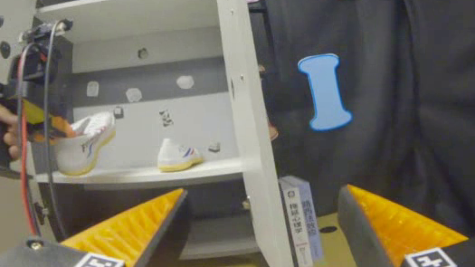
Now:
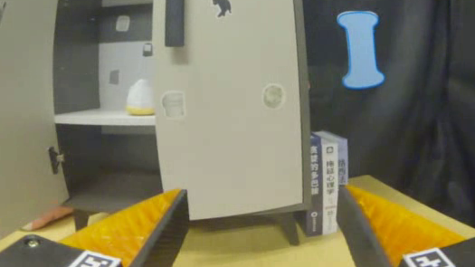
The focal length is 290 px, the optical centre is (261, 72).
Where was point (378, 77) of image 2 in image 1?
[345, 116]
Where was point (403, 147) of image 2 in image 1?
[380, 178]
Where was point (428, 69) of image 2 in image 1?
[397, 99]
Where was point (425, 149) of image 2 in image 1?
[407, 177]
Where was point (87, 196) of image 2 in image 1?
hidden
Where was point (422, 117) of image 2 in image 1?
[398, 147]
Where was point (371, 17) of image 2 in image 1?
[332, 59]
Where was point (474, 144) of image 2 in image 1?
[455, 165]
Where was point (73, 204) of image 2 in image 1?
hidden
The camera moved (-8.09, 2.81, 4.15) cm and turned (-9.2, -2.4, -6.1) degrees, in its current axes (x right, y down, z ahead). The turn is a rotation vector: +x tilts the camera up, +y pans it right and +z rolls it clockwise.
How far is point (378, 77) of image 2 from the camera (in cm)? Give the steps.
In image 1: (345, 116)
Lens distortion: too large to triangulate
Depth by eye ≈ 100.6 cm
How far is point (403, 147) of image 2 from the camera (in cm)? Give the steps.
In image 1: (380, 178)
Lens distortion: too large to triangulate
Depth by eye ≈ 103.5 cm
